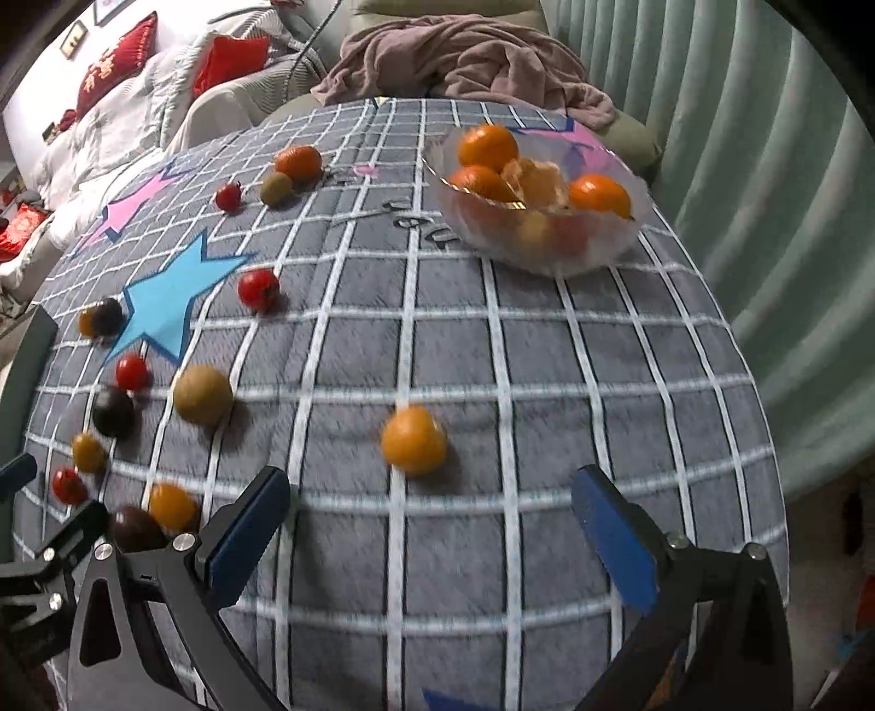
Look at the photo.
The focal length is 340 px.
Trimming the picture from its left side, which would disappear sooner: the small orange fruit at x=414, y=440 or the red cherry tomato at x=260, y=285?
The red cherry tomato

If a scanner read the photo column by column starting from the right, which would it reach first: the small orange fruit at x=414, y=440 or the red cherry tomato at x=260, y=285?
The small orange fruit

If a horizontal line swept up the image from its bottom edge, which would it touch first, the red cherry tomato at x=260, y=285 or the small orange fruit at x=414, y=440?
The small orange fruit

